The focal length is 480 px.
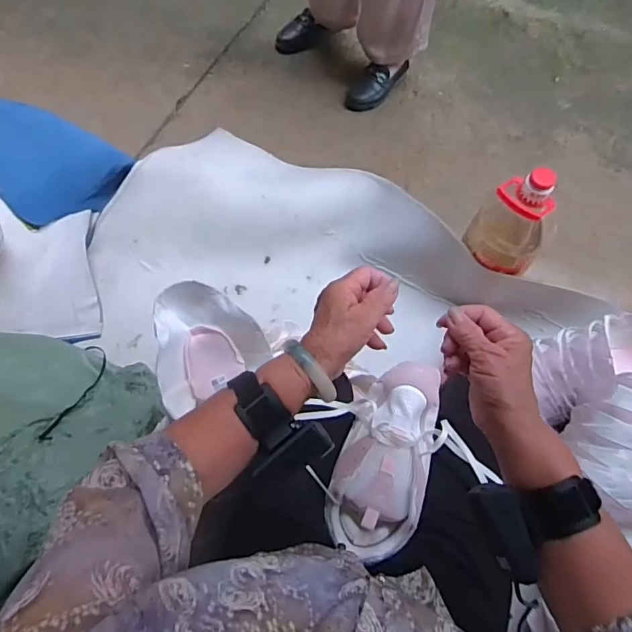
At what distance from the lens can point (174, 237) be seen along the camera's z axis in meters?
1.116

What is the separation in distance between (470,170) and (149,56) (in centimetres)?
99.3

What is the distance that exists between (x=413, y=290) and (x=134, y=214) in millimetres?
672

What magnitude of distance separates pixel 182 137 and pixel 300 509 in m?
1.065

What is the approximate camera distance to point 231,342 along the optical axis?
71.9cm

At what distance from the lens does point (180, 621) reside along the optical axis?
0.938ft

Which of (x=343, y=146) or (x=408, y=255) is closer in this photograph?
(x=408, y=255)

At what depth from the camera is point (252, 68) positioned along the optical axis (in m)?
1.401

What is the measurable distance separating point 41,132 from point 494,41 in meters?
1.331

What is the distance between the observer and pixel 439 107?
1.365 metres

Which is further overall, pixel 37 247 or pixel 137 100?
pixel 137 100

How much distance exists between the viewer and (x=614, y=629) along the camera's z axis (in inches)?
12.88

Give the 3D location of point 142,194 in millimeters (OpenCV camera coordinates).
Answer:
(-407, -284, 1134)

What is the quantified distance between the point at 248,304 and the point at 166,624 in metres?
0.851

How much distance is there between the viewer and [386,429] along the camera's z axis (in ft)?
1.974

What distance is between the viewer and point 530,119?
4.401 ft

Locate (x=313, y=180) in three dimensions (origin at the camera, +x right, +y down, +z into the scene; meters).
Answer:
(-0.005, -0.307, 1.097)

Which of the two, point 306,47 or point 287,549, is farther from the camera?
point 306,47

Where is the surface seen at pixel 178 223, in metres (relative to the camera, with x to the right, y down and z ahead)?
(-0.319, -0.216, 1.121)

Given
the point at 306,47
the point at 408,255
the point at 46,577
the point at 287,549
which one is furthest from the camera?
the point at 306,47

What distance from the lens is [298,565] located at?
1.296ft

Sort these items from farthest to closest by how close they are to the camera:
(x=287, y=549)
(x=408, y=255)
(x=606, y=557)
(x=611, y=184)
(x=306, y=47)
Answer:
1. (x=306, y=47)
2. (x=611, y=184)
3. (x=408, y=255)
4. (x=287, y=549)
5. (x=606, y=557)

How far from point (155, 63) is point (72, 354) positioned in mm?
932
